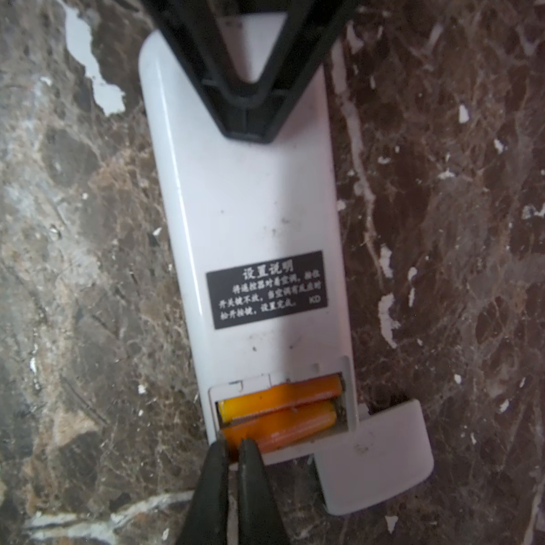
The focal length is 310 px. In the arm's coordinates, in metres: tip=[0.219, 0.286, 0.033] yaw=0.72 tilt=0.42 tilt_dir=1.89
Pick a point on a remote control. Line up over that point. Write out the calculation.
Remote control: at (250, 212)
Where the gripper would land: (216, 419)
Offset right in the image ≈ 0.008 m
Offset up in the image ≈ 0.069 m
Image right, in the arm's axes = (cos(yaw), sin(yaw)) = (cos(0.72), sin(0.72)) = (0.752, 0.659)
Image up, in the arm's axes = (-sin(yaw), cos(yaw)) = (-0.659, 0.752)
Move = offset right × image right + offset up × image up = 0.008 × (0.752, 0.659) + 0.069 × (-0.659, 0.752) = (-0.039, 0.057) m
Target = tip + move = (0.219, 0.286) + (-0.039, 0.057) = (0.180, 0.343) m
Distance to move = √((-0.039)² + 0.057²) = 0.069 m
Lined up before the move (within 0.02 m)? 0.069 ≥ 0.02, so no
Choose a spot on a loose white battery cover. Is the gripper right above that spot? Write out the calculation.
Loose white battery cover: at (378, 457)
Where the gripper would land: (216, 419)
Offset right in the image ≈ 0.064 m
Offset up in the image ≈ -0.018 m
Image right, in the arm's axes = (cos(yaw), sin(yaw)) = (cos(0.72), sin(0.72)) = (0.752, 0.659)
Image up, in the arm's axes = (-sin(yaw), cos(yaw)) = (-0.659, 0.752)
Move = offset right × image right + offset up × image up = 0.064 × (0.752, 0.659) + (-0.018) × (-0.659, 0.752) = (0.060, 0.029) m
Target = tip + move = (0.219, 0.286) + (0.060, 0.029) = (0.279, 0.315) m
Distance to move = √(0.060² + 0.029²) = 0.067 m
Lined up (within 0.02 m)? 0.067 ≥ 0.02, so no
